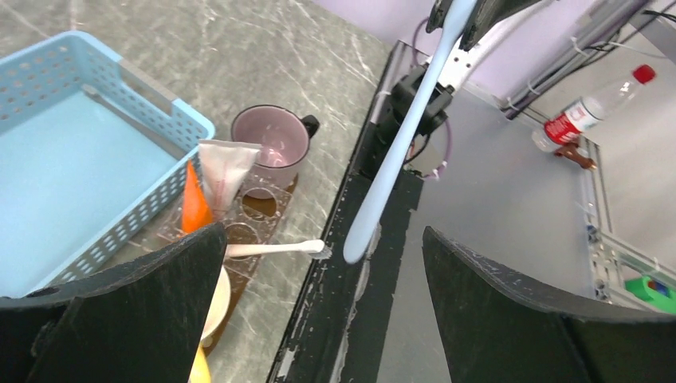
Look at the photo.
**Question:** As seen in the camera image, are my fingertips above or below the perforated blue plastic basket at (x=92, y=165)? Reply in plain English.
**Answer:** In the camera image, the fingertips are below the perforated blue plastic basket at (x=92, y=165).

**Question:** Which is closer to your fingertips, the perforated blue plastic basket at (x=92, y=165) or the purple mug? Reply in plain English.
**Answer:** Between the perforated blue plastic basket and the purple mug, the closer to the fingers is the purple mug.

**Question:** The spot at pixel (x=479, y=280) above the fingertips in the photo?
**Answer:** No.

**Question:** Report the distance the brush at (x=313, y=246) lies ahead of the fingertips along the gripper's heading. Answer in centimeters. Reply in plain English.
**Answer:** In the gripper's forward direction, the gap from the tips to the brush at (x=313, y=246) measures 5.4 centimeters.

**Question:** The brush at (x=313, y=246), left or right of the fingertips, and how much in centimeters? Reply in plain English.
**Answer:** Relative to the jaws, the side-to-side position of the brush at (x=313, y=246) is 1.2 centimeters left.

